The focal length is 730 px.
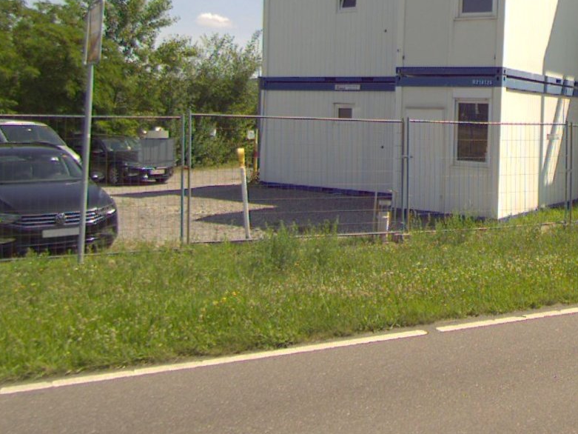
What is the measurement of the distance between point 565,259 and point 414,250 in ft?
6.17

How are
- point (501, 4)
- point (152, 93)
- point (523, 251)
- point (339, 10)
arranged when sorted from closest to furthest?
point (523, 251), point (501, 4), point (339, 10), point (152, 93)

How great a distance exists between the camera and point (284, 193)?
1785 cm

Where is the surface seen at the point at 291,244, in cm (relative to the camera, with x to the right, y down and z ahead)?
(6, 29, 843)

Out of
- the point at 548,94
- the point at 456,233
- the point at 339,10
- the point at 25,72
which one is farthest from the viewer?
the point at 25,72

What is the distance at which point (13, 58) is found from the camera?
83.8ft

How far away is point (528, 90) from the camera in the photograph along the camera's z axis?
47.9ft

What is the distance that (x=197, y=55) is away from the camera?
3430 cm

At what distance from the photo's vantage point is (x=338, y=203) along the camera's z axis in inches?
624

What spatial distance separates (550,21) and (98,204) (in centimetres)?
1012

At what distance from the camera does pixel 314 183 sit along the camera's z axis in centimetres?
1958

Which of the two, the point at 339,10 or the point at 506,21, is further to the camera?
the point at 339,10

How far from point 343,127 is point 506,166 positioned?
5.77m

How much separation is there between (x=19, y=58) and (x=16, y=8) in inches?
95.4

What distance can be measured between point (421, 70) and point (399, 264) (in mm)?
8324

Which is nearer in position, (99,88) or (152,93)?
(99,88)

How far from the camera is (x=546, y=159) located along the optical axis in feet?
51.5

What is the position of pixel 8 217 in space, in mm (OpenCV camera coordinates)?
(-3672, -38, 10716)

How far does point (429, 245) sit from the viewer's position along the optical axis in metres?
9.38

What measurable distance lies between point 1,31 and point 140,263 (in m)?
20.3

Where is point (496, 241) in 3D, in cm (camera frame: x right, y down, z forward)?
(256, 30, 883)

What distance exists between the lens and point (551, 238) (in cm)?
954

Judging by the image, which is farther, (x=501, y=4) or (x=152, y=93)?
(x=152, y=93)
